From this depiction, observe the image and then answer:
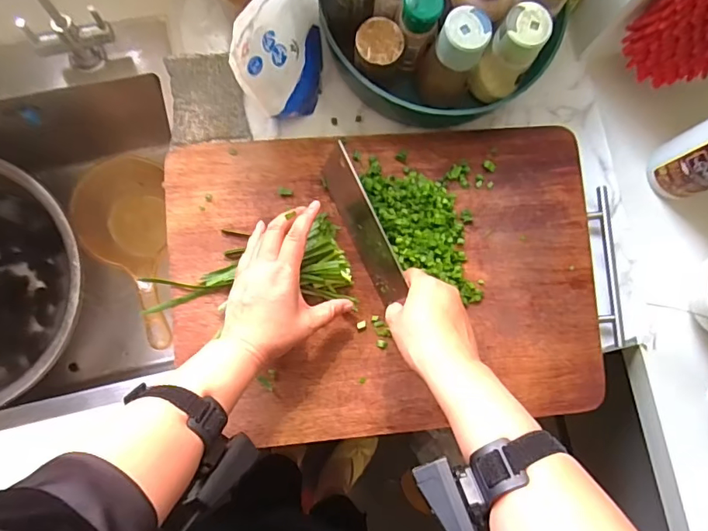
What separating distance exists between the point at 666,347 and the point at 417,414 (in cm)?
34.5

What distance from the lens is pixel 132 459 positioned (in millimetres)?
334

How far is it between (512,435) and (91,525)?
28.7 cm

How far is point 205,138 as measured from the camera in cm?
59.5

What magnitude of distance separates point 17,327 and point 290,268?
0.502 metres

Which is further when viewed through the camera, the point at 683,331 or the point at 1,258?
the point at 1,258

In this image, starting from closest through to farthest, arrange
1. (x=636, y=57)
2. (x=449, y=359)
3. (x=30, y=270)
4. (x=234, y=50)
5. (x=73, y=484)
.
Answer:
(x=73, y=484), (x=449, y=359), (x=234, y=50), (x=636, y=57), (x=30, y=270)

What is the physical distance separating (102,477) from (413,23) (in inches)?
19.46

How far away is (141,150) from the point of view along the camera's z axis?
0.781 metres

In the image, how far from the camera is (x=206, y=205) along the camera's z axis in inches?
22.25

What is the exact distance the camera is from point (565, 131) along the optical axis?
62.9 cm

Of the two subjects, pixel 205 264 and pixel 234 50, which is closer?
pixel 234 50

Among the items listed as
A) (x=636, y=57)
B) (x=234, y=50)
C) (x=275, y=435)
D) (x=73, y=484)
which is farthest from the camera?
(x=636, y=57)

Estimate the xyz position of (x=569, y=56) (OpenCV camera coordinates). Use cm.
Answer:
(28.0, -27.0, 65.4)

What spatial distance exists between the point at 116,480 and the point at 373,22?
490 millimetres

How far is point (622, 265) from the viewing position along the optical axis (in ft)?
2.089

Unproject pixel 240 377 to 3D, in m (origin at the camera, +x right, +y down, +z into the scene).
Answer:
(-0.104, 0.103, 0.441)

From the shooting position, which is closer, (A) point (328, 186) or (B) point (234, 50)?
(B) point (234, 50)

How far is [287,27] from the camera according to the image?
0.511m

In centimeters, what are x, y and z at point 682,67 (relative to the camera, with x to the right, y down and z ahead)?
(37.9, -22.6, 57.9)

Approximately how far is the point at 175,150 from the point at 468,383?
41.3 cm

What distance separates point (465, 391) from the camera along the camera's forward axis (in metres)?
0.392

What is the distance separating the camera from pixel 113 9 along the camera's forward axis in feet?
1.951
